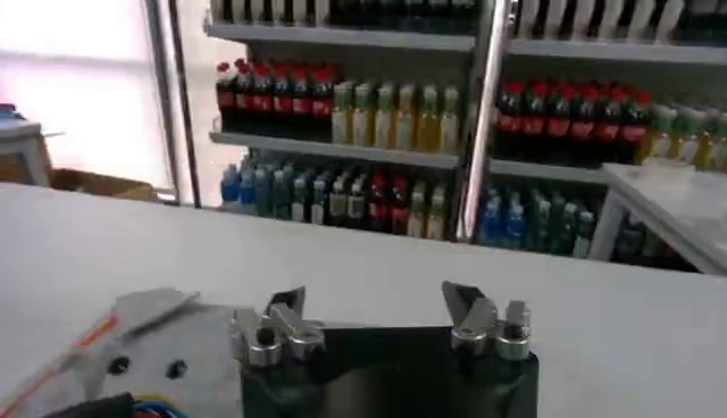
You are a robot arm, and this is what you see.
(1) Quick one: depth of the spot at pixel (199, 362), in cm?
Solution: Somewhere near 31.0 centimeters.
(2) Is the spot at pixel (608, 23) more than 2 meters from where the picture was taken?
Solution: Nope.
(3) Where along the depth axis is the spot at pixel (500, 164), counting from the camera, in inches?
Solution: About 46.0 inches from the camera.
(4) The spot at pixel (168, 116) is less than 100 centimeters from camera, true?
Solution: Nope.
